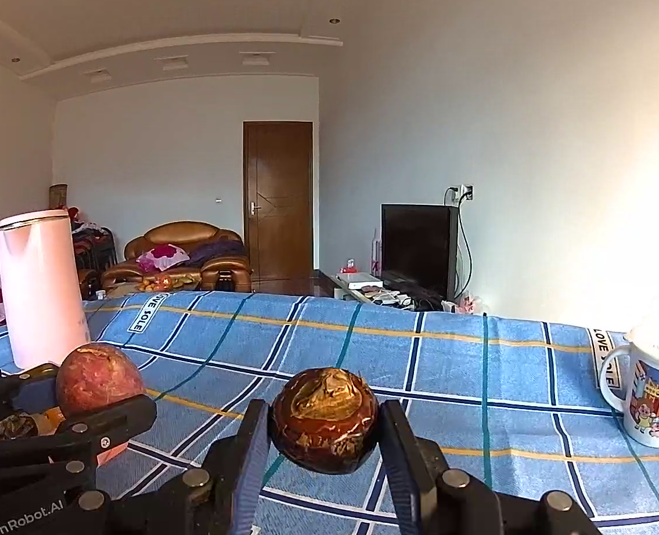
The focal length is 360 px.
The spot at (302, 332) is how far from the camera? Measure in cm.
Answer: About 41.5 cm.
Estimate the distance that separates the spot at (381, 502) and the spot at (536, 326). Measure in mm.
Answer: About 280 mm.
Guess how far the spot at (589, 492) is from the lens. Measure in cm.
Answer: About 16.7 cm.
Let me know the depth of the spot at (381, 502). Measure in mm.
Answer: About 194 mm.
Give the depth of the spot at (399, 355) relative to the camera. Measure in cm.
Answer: About 37.1 cm.
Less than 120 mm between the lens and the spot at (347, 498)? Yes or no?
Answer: No.
